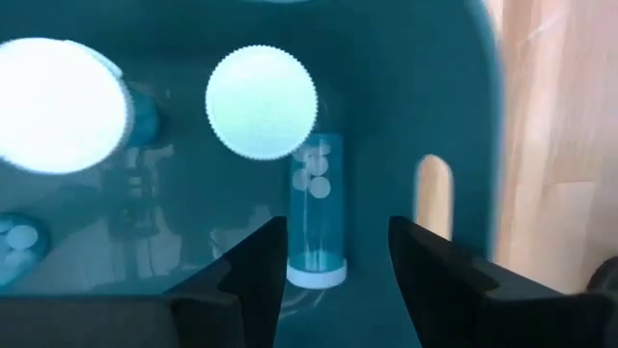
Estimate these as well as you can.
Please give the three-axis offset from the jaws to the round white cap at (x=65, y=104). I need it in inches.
left by 2.3, then up by 1.9, then back by 1.4
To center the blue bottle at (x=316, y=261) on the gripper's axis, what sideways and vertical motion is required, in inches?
left by 0.3, then down by 0.6
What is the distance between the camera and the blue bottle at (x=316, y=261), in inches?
4.7
